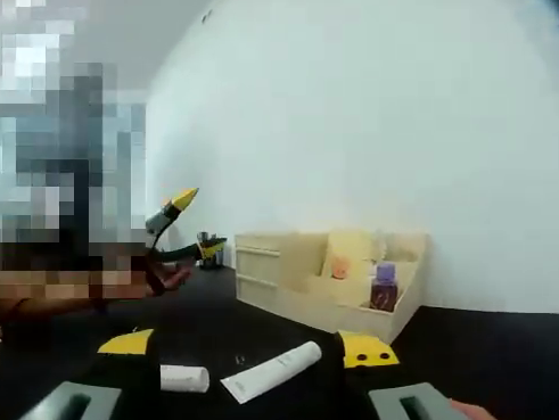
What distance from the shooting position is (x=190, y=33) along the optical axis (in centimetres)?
134.4

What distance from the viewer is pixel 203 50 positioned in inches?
45.08

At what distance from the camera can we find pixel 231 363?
0.243 metres

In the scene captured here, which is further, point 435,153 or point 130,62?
point 130,62

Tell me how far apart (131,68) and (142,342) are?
261.5 centimetres

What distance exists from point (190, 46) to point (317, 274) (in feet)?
5.453

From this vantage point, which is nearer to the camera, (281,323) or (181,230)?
(281,323)

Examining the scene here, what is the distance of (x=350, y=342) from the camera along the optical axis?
88 mm

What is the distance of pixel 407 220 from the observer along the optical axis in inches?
17.76

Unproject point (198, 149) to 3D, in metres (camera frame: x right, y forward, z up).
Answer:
(-0.384, 1.093, 0.297)

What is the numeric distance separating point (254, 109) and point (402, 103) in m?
0.520

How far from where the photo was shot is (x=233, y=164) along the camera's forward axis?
87.7cm

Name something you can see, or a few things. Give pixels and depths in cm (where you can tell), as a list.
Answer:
- black table [491,350]
- purple bottle [384,288]: 30.4 cm
- cream organizer [326,281]: 42.6 cm
- white wall [400,99]: 45.1 cm

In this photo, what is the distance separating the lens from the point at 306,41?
630mm

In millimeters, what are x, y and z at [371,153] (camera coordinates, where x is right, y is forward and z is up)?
(210, 508, 129)

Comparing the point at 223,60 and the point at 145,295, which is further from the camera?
the point at 223,60

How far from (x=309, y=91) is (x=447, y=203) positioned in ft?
1.538

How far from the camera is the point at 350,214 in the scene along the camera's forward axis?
546 millimetres
